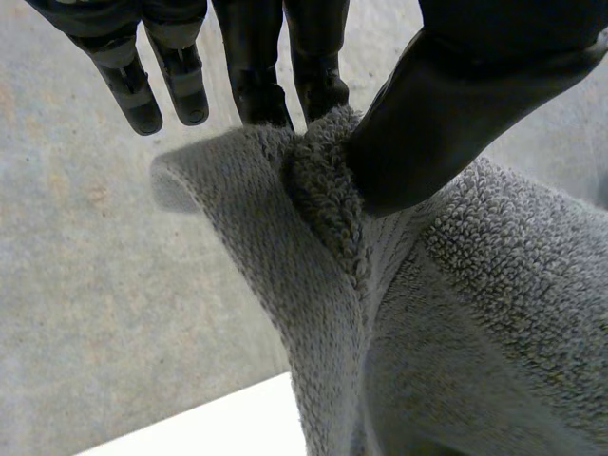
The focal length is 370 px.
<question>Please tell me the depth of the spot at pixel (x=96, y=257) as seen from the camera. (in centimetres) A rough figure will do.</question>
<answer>63 centimetres</answer>
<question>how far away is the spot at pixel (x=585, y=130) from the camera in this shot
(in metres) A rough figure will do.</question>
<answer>1.20 metres</answer>
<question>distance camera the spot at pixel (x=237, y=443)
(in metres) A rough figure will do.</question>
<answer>0.54 metres</answer>
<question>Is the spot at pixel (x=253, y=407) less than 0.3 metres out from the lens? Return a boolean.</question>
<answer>False</answer>
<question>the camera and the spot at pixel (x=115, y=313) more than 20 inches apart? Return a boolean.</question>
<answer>True</answer>
